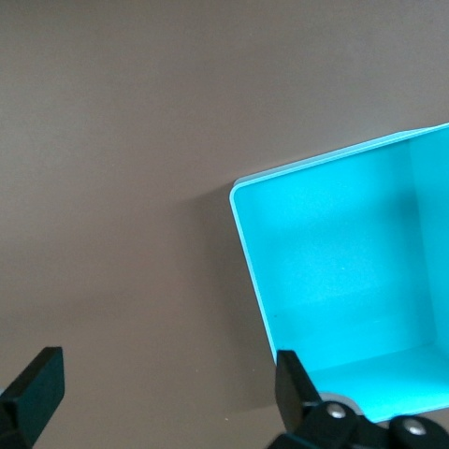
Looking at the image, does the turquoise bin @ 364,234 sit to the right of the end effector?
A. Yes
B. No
A. Yes
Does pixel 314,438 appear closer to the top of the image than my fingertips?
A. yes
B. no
B. no
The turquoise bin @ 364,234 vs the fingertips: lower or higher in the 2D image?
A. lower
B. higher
B. higher
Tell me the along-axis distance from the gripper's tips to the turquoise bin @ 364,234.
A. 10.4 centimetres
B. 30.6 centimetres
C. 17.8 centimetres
B. 30.6 centimetres
